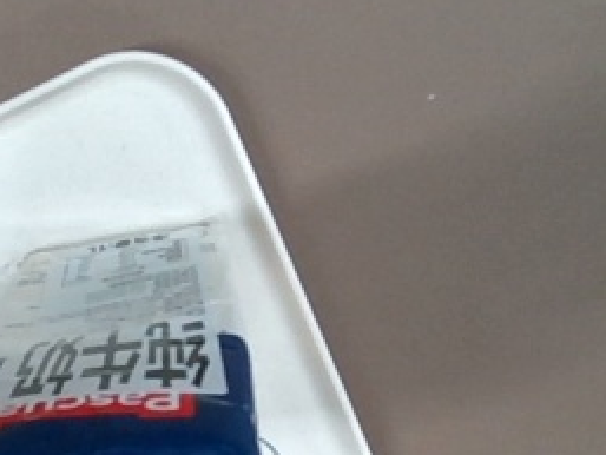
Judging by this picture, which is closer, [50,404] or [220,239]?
[50,404]

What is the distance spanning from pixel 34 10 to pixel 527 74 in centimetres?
16.6

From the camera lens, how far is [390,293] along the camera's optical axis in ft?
1.121

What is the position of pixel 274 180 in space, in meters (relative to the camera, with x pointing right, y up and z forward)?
(-0.011, 0.016, 0.325)

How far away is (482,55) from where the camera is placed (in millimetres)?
327

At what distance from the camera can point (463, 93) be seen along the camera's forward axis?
329 mm

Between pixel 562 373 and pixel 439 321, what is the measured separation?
0.052m

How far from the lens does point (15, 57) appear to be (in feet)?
0.982

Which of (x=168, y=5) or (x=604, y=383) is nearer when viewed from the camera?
(x=168, y=5)

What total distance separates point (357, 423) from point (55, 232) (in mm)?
132

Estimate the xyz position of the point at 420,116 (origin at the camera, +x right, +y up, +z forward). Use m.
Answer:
(0.038, 0.037, 0.328)

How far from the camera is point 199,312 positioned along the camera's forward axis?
21.8 centimetres

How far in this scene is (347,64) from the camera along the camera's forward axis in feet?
1.048

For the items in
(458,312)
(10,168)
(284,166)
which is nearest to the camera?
(10,168)

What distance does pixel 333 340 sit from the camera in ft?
1.123

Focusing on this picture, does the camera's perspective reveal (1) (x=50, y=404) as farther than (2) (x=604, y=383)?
No

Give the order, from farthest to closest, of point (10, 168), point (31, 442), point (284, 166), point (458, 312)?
point (458, 312) → point (284, 166) → point (10, 168) → point (31, 442)

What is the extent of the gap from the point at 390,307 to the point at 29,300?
14.4 centimetres

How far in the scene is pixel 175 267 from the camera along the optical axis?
27.0 cm

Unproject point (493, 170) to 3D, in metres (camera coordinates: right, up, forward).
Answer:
(0.064, 0.019, 0.337)

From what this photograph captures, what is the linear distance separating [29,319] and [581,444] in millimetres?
236

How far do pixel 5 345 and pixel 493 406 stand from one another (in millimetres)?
215

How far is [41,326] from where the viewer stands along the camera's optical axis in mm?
214
